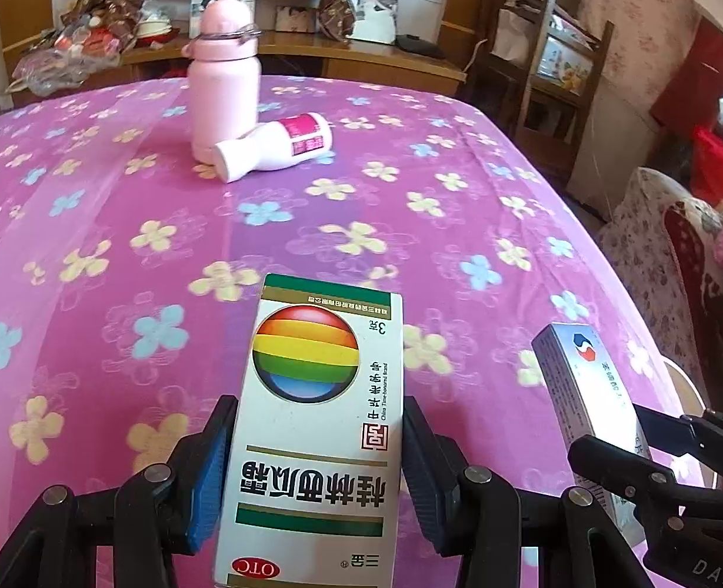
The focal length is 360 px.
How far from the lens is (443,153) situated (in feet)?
1.469

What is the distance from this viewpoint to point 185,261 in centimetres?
23.7

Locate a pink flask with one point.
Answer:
[225, 82]

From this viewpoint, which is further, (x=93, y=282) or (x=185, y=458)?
(x=93, y=282)

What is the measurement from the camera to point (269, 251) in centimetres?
25.9

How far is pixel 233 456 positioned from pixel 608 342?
0.322 meters

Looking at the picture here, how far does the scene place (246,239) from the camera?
0.262 meters

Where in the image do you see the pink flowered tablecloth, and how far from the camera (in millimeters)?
(87, 229), 240 millimeters

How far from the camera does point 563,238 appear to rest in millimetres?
372

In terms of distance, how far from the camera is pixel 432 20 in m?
1.293

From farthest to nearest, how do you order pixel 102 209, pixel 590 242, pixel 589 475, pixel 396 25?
pixel 396 25
pixel 590 242
pixel 102 209
pixel 589 475

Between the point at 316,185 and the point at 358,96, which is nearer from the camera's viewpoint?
the point at 316,185

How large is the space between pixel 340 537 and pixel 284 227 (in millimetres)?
238

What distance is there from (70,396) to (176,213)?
173 millimetres

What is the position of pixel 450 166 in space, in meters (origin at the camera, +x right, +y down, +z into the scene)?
(0.112, -0.157, 0.420)

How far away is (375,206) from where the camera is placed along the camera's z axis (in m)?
0.324

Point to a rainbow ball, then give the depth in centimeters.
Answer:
(306,354), 11.1 centimeters

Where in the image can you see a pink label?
(303,125)

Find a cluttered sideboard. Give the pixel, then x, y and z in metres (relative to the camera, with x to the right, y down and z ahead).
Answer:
(322,52), at (-0.112, -0.881, 1.105)

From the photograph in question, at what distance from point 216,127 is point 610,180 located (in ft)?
5.603

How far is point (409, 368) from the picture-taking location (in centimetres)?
21.5

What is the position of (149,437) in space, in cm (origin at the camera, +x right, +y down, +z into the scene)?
(-10.8, 7.3, 15.2)
